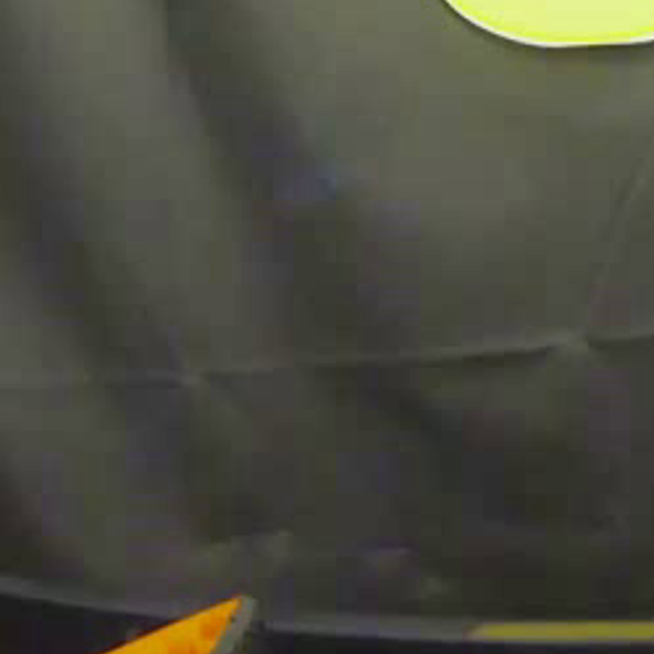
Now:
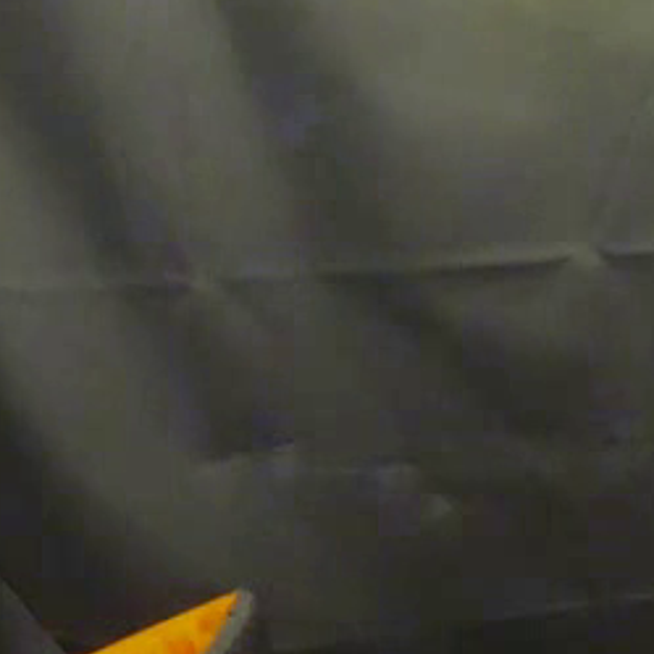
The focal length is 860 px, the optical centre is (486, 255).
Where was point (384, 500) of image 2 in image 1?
[377, 580]
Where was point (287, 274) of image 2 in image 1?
[274, 365]
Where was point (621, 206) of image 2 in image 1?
[607, 290]
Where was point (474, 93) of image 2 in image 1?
[455, 180]
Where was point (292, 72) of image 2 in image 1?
[271, 163]
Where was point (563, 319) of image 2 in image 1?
[551, 404]
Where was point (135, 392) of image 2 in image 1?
[128, 480]
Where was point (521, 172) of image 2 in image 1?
[505, 259]
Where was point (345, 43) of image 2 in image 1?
[323, 133]
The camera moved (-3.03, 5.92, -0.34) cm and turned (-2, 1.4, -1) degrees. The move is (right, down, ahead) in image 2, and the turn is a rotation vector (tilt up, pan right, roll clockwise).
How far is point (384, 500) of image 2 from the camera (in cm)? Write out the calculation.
Same point in image 1: (377, 580)
Lens distortion: too large to triangulate
Estimated depth ≈ 73.3 cm
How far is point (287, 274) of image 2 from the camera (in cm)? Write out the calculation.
Same point in image 1: (274, 365)
Lens distortion: too large to triangulate
Estimated depth ≈ 69.3 cm
